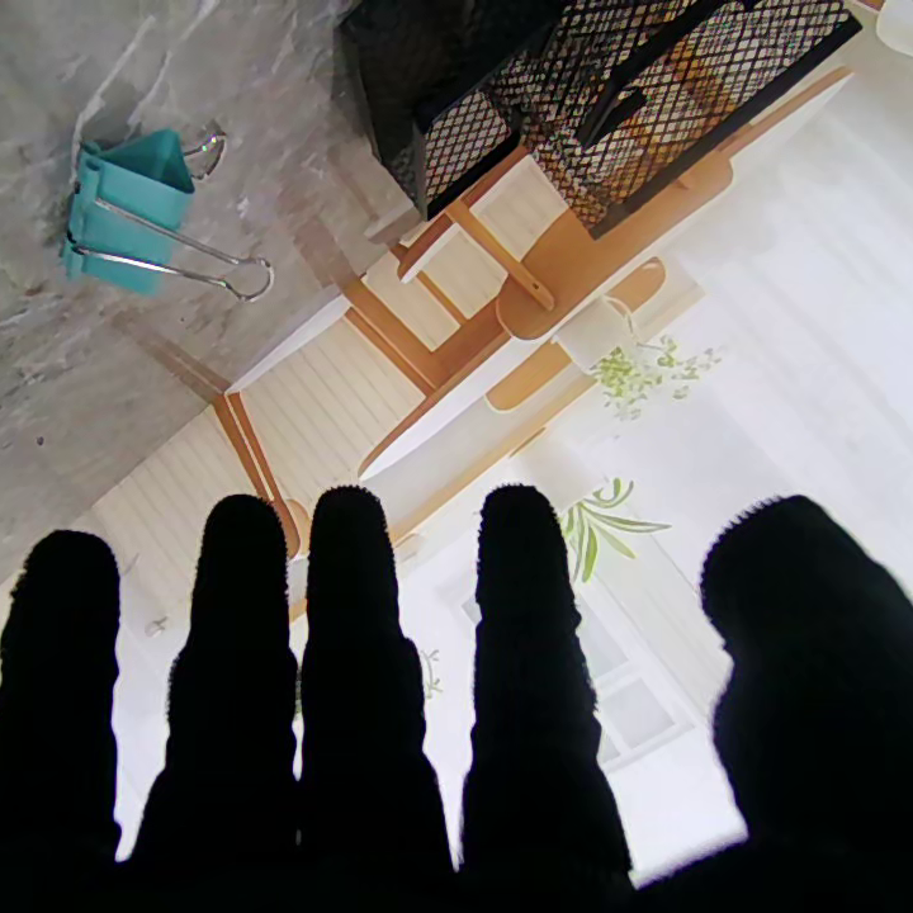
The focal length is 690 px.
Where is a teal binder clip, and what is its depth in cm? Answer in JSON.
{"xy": [136, 181], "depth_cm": 17.8}
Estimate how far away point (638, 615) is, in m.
0.472
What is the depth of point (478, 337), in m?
0.511
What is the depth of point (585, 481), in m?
0.485
